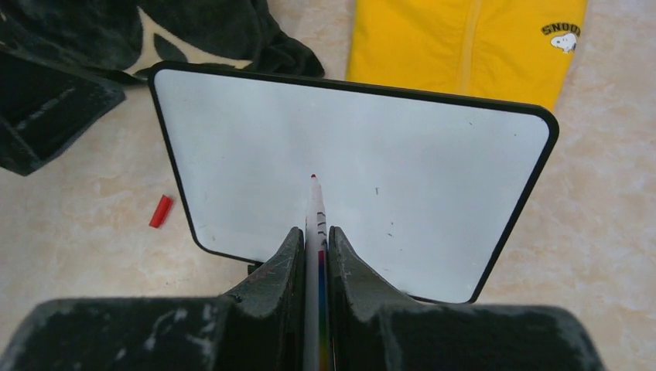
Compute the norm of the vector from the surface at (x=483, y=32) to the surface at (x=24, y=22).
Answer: 0.552 m
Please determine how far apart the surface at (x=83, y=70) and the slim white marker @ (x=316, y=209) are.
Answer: 0.445 m
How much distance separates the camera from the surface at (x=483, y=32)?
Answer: 0.427 m
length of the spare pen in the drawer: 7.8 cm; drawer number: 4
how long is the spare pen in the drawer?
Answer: the spare pen in the drawer is 7.8 cm long.
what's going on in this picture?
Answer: a gripper is holding a slim white pen-like object over a blank-looking white board that's lying on a tiled-looking floor with some fabric around it.
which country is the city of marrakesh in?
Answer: marrakesh is in morocco.
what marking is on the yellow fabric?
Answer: a snoopy picture with dark lettering
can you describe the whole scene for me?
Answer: a white board with a black border lies on a beige, stone-look floor, with black gripper jaws holding a slim white pen-like object above it. behind the board there's bright yellow fabric and some dark fabric, and a dark box-like object sits at the left. a small red piece lies on the floor beside the board.
